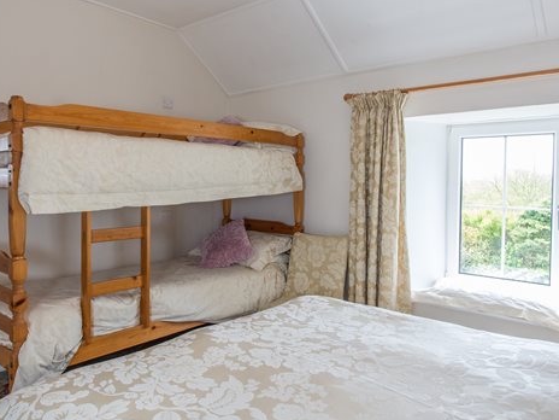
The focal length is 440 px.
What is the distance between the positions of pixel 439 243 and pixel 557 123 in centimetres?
104

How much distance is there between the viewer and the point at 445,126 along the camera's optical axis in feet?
10.3

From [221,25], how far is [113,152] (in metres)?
1.56

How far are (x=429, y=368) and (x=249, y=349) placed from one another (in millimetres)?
580

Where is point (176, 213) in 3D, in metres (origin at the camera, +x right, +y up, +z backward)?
(-0.84, -0.02, -3.56)

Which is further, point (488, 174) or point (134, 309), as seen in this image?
point (488, 174)

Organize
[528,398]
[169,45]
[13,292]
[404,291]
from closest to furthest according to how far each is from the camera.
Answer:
[528,398] → [13,292] → [404,291] → [169,45]

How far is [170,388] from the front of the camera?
125 centimetres

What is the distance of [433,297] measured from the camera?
2.85m

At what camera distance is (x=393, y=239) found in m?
2.81

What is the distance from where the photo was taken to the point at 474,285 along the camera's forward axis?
9.82 feet

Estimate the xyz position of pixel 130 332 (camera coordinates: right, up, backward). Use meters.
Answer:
(-0.80, -0.66, -2.37)

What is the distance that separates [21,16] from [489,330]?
3370 mm

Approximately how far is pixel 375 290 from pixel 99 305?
65.5 inches

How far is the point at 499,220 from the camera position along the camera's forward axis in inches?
118

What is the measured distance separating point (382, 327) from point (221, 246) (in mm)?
1610

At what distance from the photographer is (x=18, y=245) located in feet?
6.16

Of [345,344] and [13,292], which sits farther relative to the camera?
[13,292]

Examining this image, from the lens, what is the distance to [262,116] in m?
3.66

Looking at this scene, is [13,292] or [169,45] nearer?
[13,292]

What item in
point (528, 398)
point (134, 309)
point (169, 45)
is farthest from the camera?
point (169, 45)

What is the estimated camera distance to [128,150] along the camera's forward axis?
7.21ft

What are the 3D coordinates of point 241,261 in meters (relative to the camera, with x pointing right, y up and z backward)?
(-0.27, -0.36, -3.11)
